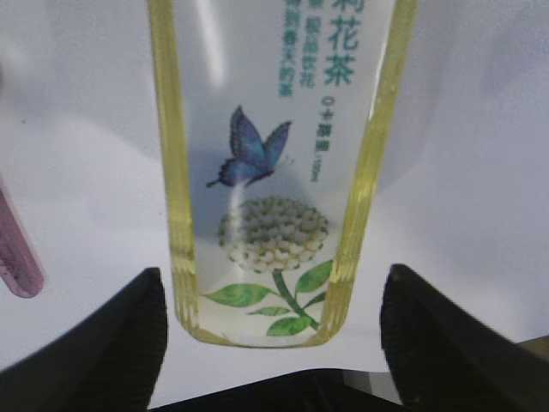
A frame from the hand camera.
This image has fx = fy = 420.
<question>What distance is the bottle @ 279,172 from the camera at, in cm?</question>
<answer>9.9cm</answer>
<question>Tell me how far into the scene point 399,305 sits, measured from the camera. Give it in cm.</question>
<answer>10.6cm</answer>
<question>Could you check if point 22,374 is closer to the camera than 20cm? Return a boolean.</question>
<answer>true</answer>
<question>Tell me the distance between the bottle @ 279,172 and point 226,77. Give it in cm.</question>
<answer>2.5cm</answer>
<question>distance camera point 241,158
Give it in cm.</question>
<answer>9.7cm</answer>
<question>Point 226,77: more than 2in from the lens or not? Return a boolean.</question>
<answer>true</answer>
